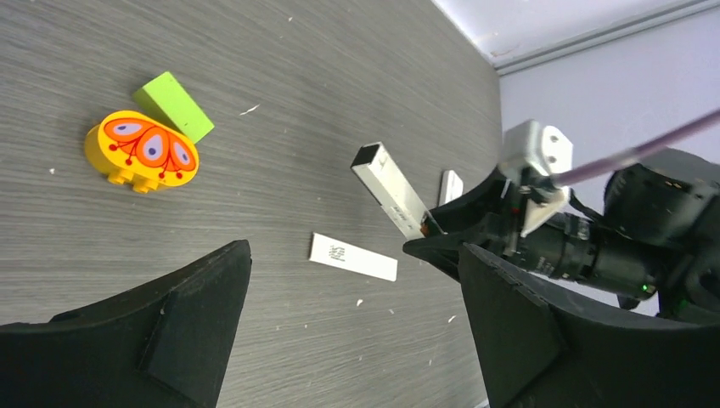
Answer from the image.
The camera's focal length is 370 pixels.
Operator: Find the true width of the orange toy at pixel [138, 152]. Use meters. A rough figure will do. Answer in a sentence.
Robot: To grasp the orange toy at pixel [138, 152], the gripper must open about 0.04 m.
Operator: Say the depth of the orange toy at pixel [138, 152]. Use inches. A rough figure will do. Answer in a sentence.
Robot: Seen from the camera, the orange toy at pixel [138, 152] lies at a depth of 9 in.
